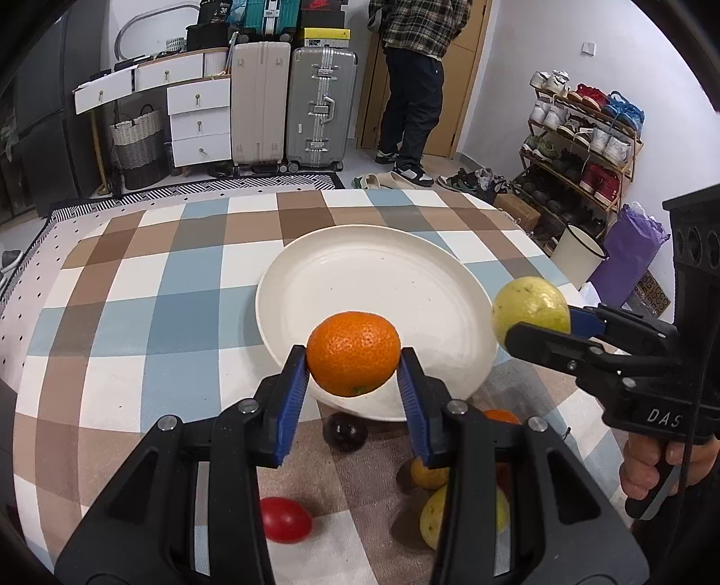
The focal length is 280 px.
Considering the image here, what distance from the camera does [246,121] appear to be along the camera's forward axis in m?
1.373

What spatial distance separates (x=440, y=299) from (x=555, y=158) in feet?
5.869

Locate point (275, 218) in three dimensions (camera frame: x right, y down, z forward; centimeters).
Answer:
(-10.8, -9.0, 37.4)

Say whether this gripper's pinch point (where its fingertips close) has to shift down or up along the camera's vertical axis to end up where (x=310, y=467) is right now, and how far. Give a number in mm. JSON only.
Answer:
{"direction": "down", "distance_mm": 97}

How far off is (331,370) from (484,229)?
0.448m

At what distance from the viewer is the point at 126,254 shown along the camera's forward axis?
0.924ft

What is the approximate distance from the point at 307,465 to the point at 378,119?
96.25 inches

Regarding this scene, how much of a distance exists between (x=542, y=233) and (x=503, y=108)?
126.3cm

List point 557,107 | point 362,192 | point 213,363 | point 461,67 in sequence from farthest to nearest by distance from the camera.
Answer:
point 461,67, point 557,107, point 362,192, point 213,363

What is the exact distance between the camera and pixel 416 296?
0.967 feet

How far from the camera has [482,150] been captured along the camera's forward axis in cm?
222.9

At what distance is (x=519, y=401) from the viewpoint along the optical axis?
216mm

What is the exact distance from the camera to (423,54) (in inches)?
45.51

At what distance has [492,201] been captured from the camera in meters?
1.726

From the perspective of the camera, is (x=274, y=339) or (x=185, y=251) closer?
(x=274, y=339)

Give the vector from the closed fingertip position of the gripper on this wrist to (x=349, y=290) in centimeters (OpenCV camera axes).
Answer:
(-0.3, -2.7, 15.7)

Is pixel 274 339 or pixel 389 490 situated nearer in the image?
pixel 389 490

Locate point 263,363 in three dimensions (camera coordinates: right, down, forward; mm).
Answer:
(-75, 69, 220)

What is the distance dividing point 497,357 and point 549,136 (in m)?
1.965

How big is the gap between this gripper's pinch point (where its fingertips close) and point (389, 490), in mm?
122

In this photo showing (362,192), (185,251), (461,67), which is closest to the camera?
(185,251)

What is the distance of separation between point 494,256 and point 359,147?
2.168 m

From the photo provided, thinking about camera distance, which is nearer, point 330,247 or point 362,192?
point 330,247

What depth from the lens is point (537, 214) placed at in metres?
1.438

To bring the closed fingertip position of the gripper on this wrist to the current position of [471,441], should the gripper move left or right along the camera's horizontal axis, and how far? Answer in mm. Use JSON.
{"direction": "right", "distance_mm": 28}

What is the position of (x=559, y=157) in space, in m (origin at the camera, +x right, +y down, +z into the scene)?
(1.362, -0.820, 1.299)

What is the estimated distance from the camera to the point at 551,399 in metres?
0.219
